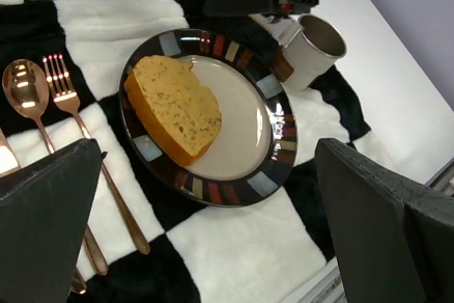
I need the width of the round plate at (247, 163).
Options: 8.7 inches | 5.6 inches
8.7 inches
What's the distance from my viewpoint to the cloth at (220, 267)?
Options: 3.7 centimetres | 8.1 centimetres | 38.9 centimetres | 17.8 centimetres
38.9 centimetres
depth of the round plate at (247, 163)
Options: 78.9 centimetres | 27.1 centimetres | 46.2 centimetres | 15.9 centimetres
46.2 centimetres
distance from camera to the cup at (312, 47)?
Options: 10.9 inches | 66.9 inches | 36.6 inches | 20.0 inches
20.0 inches
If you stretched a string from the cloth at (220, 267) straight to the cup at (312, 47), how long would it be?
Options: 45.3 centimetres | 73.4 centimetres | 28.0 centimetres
28.0 centimetres
